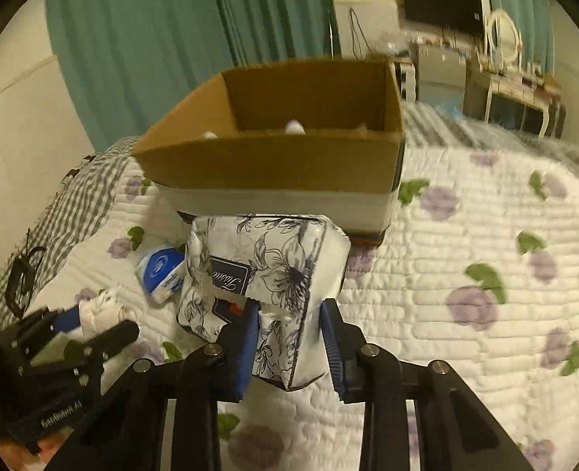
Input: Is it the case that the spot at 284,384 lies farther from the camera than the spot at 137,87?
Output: No.
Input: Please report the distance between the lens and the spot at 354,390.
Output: 6.3cm.
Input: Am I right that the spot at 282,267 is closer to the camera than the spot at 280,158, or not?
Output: Yes.
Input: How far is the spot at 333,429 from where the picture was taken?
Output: 12.0cm.
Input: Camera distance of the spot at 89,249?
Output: 26.4cm.
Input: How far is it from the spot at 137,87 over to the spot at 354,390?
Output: 132.4cm.
